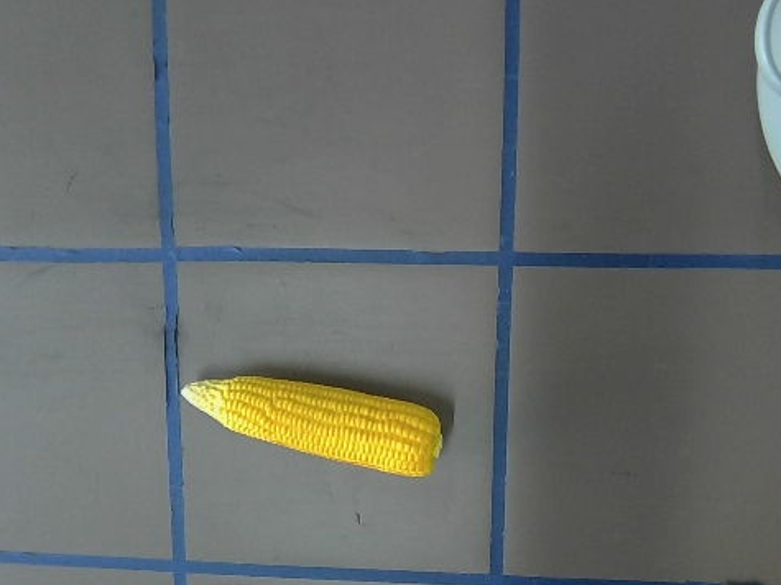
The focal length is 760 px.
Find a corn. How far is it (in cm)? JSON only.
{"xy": [316, 423], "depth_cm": 50.7}
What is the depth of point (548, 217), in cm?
52.1
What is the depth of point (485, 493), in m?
0.55
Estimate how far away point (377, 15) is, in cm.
51.0
